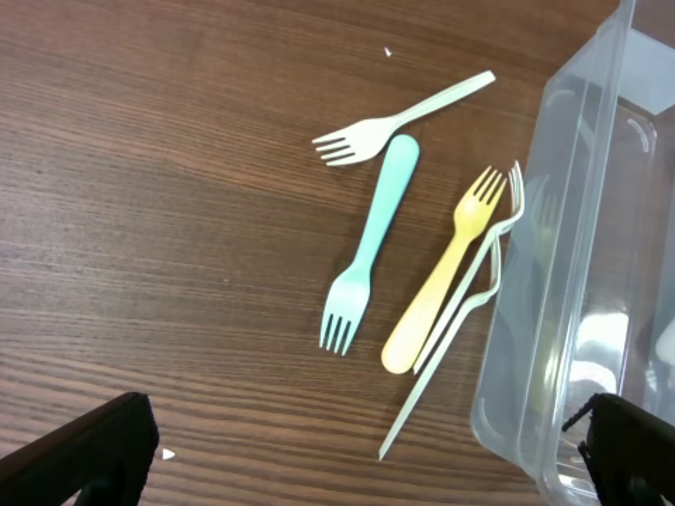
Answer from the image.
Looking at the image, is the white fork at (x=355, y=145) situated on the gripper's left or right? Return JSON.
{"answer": "left"}

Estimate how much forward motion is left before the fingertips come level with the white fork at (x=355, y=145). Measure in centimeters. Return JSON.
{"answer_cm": 24.5}

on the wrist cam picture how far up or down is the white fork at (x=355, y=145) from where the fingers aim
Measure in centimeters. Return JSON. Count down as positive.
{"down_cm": -0.1}

